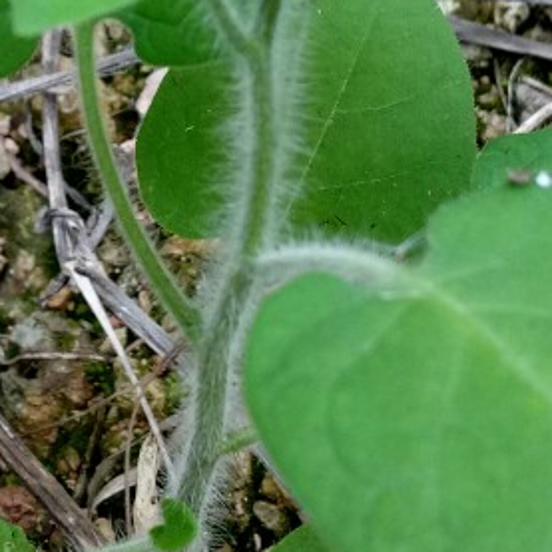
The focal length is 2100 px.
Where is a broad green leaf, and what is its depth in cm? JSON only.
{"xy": [341, 118], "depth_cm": 36.0}
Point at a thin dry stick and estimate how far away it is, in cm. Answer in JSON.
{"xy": [74, 238], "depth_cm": 40.5}
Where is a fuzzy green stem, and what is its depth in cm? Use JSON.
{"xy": [242, 244], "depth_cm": 30.1}
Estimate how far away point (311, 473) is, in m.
0.263
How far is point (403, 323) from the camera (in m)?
0.274
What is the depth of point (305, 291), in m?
0.275
